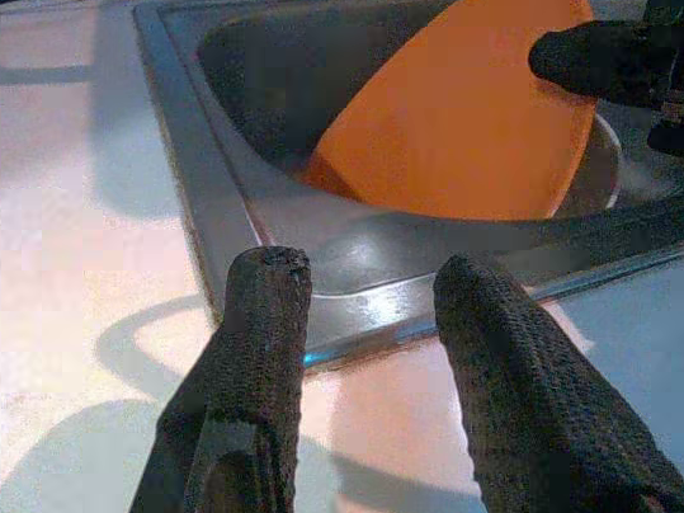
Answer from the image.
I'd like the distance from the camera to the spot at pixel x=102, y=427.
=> Somewhere near 132 mm.
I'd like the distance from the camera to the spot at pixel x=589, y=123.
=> Somewhere near 236 mm.
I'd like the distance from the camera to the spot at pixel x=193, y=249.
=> Somewhere near 188 mm.
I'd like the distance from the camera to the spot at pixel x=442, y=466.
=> Somewhere near 128 mm.
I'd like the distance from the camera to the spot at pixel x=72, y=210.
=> Somewhere near 208 mm.
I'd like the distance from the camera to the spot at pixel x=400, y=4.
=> Somewhere near 490 mm.
